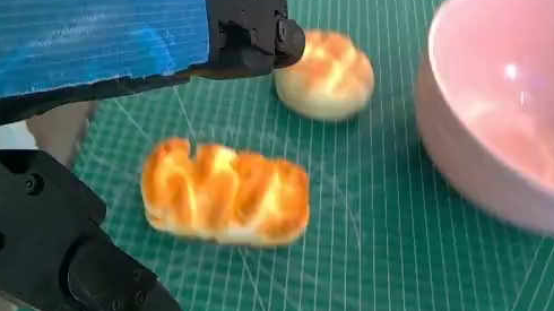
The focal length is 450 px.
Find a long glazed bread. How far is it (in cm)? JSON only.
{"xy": [225, 192], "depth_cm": 27.1}
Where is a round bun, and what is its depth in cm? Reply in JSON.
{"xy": [325, 76], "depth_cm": 32.7}
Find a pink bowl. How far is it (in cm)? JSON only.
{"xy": [509, 109], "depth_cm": 34.2}
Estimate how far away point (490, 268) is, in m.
0.30
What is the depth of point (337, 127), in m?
0.35
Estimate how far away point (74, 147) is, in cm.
33.2
